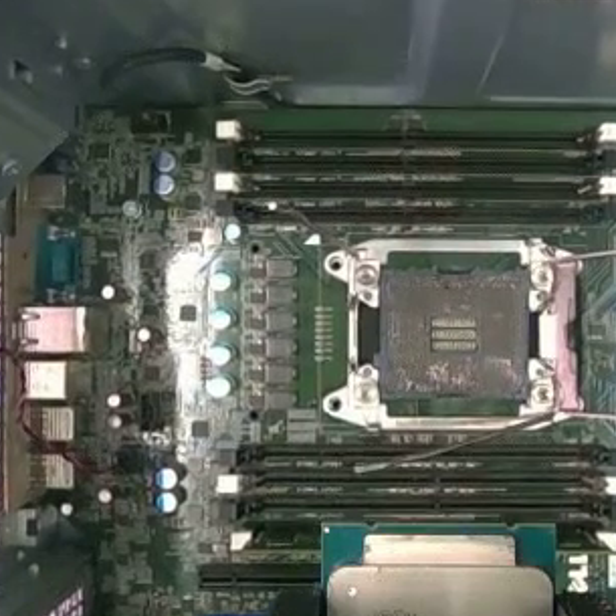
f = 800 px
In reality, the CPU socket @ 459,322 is 3.5 inches wide.
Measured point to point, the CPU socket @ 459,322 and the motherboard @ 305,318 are 2.4 inches apart.
